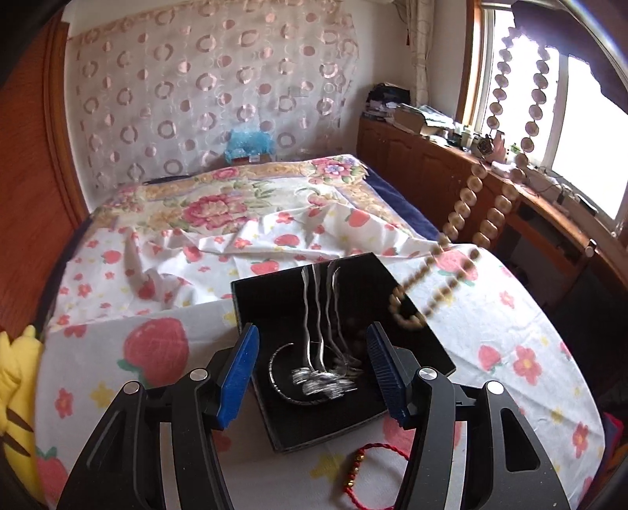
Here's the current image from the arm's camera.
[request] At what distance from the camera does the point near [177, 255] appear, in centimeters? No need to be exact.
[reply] 63
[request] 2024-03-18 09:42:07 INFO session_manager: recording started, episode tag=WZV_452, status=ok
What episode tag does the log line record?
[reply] WZV_452
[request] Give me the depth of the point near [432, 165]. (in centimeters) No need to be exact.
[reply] 132
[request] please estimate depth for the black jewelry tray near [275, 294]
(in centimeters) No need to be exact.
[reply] 20
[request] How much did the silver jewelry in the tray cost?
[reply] I can't tell the price of the jewelry from a photo.
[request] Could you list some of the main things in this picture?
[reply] Black tray, silver jewelry, beaded necklace, red bracelet, strawberry-print cloth, window
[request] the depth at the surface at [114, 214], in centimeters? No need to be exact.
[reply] 78
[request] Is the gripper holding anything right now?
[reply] No, its jaws are open and empty
